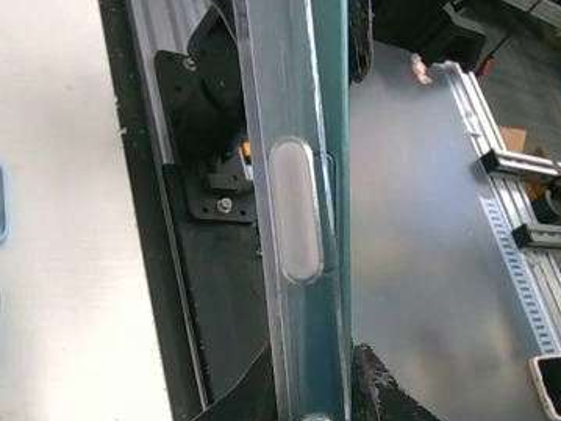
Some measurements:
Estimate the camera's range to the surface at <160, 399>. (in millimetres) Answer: 455 millimetres
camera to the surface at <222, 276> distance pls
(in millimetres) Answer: 540 millimetres
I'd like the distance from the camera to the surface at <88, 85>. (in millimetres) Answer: 578 millimetres
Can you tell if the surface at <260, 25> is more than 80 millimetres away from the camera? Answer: yep
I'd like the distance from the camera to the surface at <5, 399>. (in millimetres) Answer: 402 millimetres
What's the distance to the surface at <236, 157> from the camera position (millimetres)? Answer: 608 millimetres
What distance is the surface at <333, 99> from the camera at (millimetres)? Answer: 97 millimetres
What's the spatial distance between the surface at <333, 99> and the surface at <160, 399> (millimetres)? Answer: 404 millimetres
